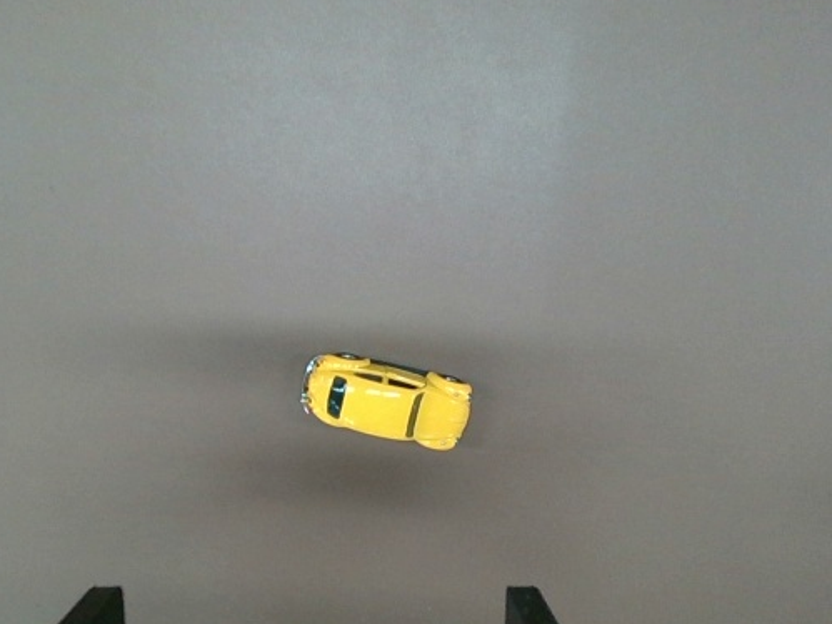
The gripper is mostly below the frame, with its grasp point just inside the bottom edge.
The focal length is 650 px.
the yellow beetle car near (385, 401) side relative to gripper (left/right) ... right
